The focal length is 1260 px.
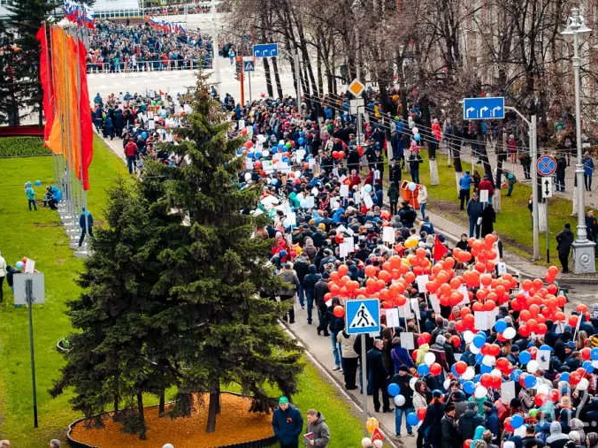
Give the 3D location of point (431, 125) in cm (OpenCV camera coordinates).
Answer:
(512, -384, 4873)

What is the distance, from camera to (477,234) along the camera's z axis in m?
35.5

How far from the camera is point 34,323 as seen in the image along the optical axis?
28.7 m

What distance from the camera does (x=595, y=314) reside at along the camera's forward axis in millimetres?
24464

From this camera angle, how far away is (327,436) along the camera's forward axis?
18811 mm

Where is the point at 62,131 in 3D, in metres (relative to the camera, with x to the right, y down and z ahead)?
(-7.07, -2.78, 37.65)

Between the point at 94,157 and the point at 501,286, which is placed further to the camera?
the point at 94,157

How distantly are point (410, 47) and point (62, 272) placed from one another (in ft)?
65.4

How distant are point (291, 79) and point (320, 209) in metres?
44.1

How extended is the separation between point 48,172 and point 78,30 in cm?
1461

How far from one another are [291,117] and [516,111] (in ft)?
66.5

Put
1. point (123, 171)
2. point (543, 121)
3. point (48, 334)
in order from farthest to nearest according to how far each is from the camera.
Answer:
point (123, 171), point (543, 121), point (48, 334)

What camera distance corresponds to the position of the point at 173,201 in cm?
2091

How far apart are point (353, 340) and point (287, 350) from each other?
2527mm

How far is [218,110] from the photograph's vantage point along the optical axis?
70.5 feet

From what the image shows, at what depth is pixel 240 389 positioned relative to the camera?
927 inches

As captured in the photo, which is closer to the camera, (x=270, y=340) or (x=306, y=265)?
(x=270, y=340)

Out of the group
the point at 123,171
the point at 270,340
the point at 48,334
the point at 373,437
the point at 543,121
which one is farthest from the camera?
the point at 123,171

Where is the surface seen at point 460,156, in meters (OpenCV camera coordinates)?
(5.98, -2.49, 46.60)

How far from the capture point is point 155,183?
21.7 m

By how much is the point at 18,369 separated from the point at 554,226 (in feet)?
60.5

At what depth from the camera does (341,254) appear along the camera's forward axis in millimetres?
29715
